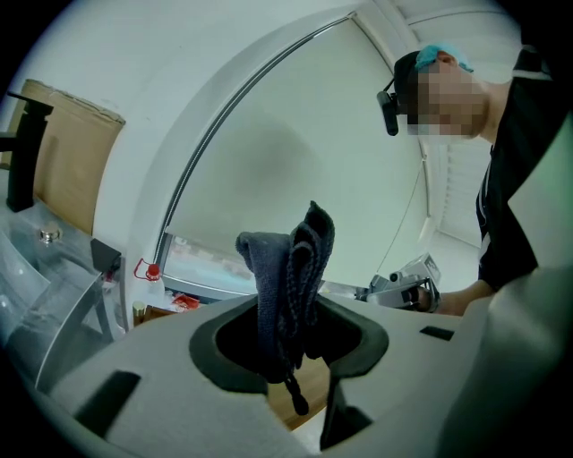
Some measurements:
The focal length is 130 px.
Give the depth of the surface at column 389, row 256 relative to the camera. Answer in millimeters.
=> 1391 millimeters
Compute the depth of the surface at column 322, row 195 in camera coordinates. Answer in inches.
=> 24.8 inches
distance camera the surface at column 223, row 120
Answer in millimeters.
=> 354 millimeters
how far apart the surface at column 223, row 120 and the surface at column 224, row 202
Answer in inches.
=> 11.1 inches
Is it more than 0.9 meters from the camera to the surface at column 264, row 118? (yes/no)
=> no
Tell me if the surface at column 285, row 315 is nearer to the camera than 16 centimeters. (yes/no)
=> yes
